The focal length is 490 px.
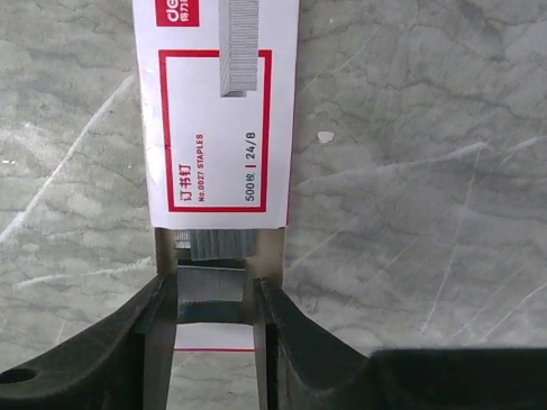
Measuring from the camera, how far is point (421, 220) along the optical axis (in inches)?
6.13

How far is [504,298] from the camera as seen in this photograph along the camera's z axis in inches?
6.77

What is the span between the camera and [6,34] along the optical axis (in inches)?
4.73

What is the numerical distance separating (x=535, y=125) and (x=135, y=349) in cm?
12.6

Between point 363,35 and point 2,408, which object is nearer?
point 2,408

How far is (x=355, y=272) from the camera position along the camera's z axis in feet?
0.530

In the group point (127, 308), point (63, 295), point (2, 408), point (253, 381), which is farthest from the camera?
point (253, 381)

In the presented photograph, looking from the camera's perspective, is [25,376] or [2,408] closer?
[2,408]

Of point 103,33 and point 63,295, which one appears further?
point 63,295

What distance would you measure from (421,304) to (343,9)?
0.327 ft

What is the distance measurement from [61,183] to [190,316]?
0.192ft

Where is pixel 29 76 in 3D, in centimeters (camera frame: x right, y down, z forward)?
(-6.5, -3.4, 12.5)

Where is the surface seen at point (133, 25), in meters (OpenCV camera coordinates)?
(-0.036, -0.046, 0.123)

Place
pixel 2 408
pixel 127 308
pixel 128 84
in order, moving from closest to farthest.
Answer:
1. pixel 2 408
2. pixel 127 308
3. pixel 128 84

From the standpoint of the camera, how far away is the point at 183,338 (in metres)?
0.161

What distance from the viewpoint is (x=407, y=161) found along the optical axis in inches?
5.78

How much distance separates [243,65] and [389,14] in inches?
1.58

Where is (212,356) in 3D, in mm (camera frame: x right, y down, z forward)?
(-22, 54, 171)

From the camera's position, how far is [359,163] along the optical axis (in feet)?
0.477

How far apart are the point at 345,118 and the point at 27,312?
0.121 m

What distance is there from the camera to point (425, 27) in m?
0.131

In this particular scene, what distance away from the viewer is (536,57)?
0.138 m

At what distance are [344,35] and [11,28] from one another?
0.085 meters
